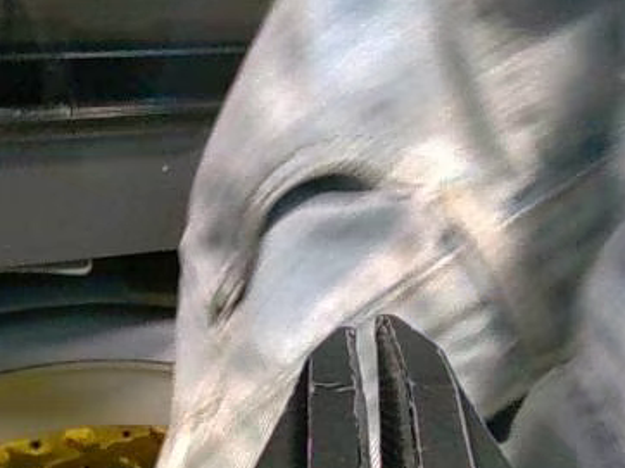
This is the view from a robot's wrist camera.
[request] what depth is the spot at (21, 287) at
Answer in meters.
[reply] Depth: 0.36 m.
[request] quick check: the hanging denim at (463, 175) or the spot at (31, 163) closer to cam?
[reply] The hanging denim at (463, 175) is closer to the camera.
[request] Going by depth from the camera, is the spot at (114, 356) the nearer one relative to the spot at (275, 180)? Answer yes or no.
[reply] No
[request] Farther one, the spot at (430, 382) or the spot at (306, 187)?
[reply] The spot at (306, 187) is the farther one.
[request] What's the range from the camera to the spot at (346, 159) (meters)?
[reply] Roughly 0.18 m.
